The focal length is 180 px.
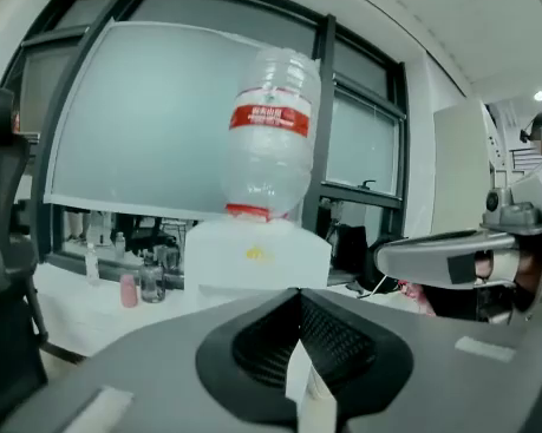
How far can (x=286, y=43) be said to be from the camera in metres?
1.00

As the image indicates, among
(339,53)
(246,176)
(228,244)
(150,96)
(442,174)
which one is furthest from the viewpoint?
(339,53)

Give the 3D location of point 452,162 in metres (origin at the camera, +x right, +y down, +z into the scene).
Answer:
(1.291, -0.379, 0.857)

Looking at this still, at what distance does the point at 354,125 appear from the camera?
114.9cm

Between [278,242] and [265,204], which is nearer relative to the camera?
[278,242]

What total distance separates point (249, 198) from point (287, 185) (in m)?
0.09

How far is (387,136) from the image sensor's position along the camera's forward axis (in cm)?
125.3

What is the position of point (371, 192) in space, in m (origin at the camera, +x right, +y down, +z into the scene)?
(0.730, -0.169, 1.167)

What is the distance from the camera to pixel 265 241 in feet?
1.11

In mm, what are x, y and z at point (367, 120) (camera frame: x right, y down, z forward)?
(760, -768, 1178)

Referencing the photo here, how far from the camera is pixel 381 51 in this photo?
111.4 centimetres

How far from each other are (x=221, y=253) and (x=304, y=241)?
161 millimetres

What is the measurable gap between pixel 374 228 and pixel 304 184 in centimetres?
131.0

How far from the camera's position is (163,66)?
78.6 cm

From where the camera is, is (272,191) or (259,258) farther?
(272,191)

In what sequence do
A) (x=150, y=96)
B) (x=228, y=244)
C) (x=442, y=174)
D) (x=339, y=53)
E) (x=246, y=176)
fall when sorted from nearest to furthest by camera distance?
(x=228, y=244)
(x=246, y=176)
(x=150, y=96)
(x=442, y=174)
(x=339, y=53)

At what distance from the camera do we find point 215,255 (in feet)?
1.08

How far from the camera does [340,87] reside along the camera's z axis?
1.04m

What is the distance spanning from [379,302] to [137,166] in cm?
159.9

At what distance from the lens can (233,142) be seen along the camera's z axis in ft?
1.28

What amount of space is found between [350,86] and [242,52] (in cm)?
77.7

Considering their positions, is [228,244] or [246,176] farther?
[246,176]

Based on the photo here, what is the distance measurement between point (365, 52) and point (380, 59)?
194 millimetres
